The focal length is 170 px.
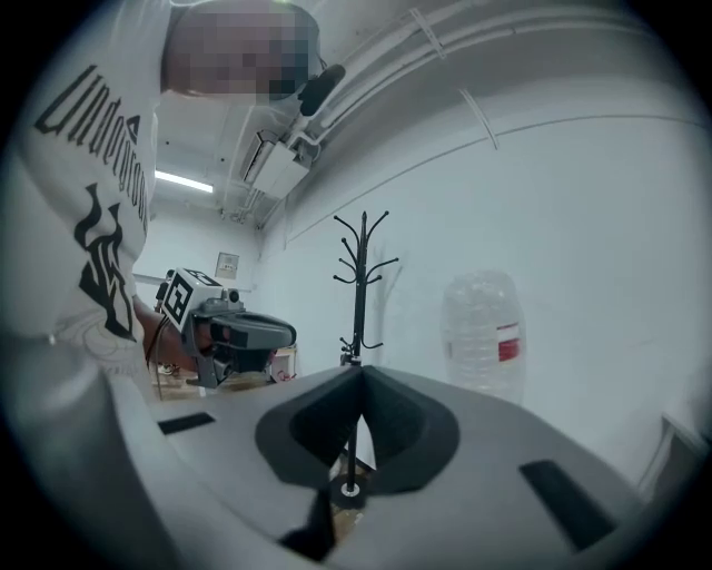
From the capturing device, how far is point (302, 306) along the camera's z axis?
172.9 centimetres

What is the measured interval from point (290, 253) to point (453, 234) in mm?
2037

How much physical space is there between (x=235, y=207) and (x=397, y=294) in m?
3.958

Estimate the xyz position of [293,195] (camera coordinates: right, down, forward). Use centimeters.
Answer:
(-115.2, -152.2, 263.6)

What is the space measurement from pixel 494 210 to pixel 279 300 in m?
2.452

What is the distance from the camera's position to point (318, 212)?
1818mm

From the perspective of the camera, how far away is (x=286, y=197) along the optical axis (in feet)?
9.294

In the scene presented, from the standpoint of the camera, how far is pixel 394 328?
921 millimetres

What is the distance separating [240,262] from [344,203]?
3368 millimetres

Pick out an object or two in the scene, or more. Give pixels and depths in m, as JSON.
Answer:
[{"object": "coat stand", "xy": [361, 293], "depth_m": 0.834}]

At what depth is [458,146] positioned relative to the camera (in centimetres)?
75.8

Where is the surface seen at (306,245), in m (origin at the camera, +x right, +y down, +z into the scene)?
(-0.616, -0.434, 1.892)

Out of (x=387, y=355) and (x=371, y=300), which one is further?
(x=371, y=300)

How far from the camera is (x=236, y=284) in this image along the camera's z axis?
339.9 cm

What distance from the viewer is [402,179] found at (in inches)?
41.11

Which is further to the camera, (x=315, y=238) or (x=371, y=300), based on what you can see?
(x=315, y=238)

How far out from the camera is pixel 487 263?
0.630 metres

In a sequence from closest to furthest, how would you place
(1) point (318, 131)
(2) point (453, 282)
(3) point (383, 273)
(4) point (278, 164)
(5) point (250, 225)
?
(2) point (453, 282), (3) point (383, 273), (1) point (318, 131), (4) point (278, 164), (5) point (250, 225)
